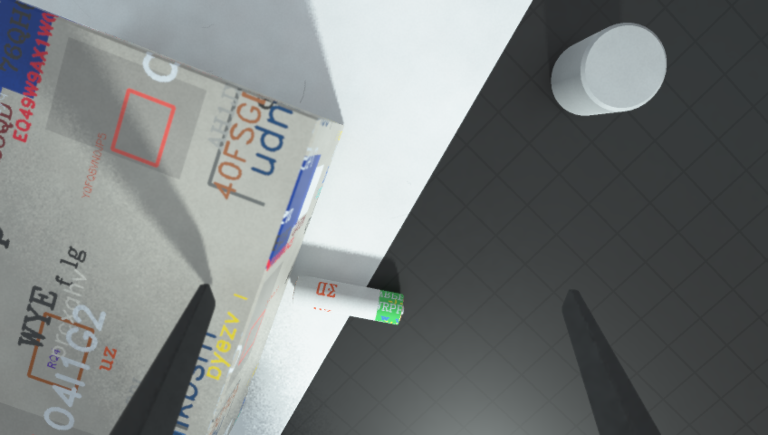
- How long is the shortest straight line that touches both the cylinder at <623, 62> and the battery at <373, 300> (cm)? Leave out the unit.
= 11.1
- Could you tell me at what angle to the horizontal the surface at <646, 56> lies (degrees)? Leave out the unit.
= 0
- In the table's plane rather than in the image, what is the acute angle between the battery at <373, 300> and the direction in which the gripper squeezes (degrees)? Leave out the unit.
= 10
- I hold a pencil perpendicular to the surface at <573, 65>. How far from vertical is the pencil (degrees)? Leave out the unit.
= 90
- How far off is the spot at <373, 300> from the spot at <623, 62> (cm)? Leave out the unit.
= 13.9
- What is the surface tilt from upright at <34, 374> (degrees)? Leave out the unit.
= 90
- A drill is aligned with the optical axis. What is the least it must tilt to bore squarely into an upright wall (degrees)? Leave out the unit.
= 80
